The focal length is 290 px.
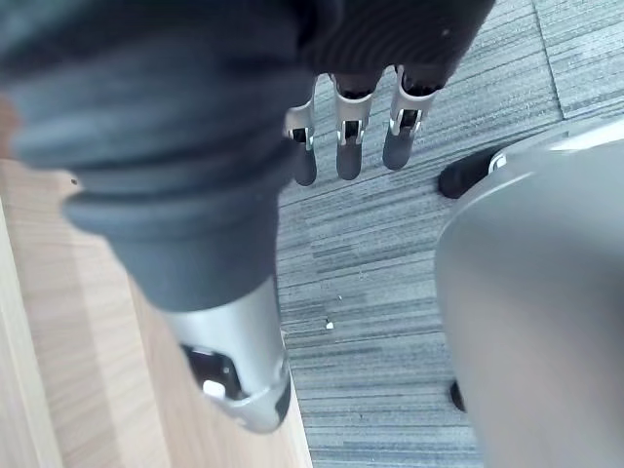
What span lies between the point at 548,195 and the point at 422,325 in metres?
0.462

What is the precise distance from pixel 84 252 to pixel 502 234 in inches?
30.78

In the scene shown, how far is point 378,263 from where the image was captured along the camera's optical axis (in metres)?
0.585

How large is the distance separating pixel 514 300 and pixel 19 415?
39.2 centimetres

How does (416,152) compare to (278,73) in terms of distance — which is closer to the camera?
(278,73)

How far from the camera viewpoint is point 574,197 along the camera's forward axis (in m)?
0.144

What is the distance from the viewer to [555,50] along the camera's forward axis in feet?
1.490

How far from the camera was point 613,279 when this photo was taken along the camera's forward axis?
0.141 m

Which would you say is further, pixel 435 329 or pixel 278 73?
pixel 435 329

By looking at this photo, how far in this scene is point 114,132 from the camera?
33 millimetres

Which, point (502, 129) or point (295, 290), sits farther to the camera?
point (295, 290)

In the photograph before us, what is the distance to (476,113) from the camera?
507mm

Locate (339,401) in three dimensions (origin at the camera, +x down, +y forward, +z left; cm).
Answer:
(33.7, 63.6, -7.7)

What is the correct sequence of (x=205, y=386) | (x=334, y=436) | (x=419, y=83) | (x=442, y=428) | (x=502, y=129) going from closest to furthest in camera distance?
1. (x=205, y=386)
2. (x=419, y=83)
3. (x=502, y=129)
4. (x=442, y=428)
5. (x=334, y=436)

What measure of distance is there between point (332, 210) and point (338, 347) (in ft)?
0.961

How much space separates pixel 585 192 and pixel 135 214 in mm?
190

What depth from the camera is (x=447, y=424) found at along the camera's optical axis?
560 millimetres

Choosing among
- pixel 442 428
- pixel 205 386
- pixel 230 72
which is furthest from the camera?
pixel 442 428

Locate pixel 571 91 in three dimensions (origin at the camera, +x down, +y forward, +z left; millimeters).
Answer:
(-242, 452, -418)

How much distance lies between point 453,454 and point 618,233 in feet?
1.966

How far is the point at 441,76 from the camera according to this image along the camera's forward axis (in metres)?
0.095

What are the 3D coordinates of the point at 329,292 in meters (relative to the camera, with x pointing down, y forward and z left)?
(0.099, 0.627, -0.053)

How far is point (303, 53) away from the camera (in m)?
0.046
